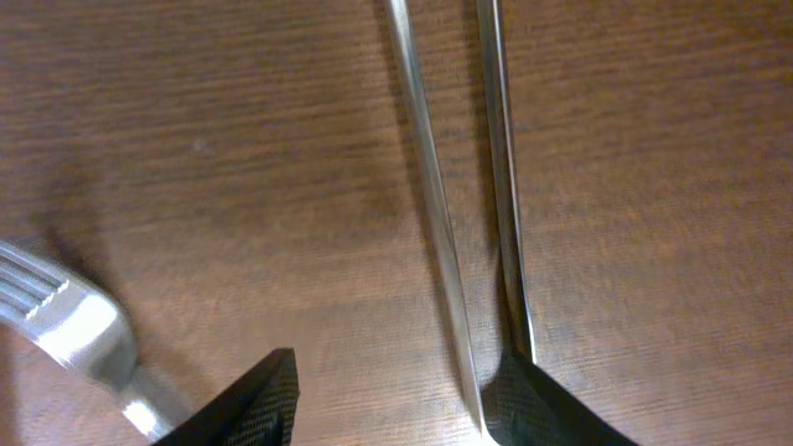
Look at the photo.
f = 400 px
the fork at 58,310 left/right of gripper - left
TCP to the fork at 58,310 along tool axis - 0.037 m
